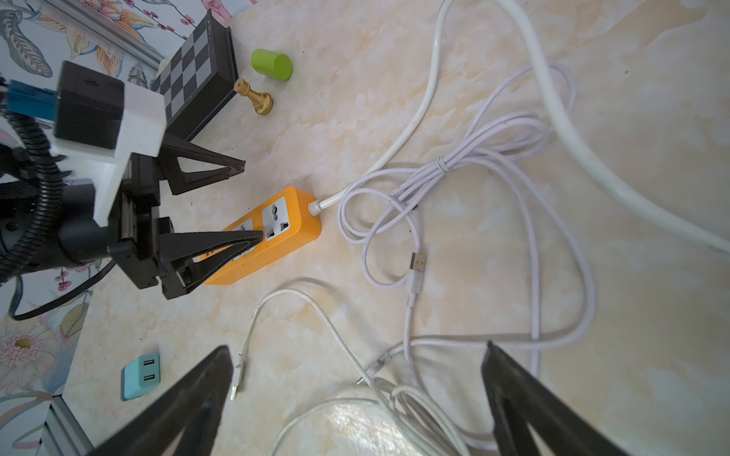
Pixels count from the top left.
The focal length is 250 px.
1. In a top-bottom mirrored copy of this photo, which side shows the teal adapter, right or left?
left
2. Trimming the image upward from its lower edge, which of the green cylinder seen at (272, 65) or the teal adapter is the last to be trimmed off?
the green cylinder
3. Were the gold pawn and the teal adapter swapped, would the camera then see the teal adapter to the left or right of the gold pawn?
right
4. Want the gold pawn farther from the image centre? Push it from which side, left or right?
right
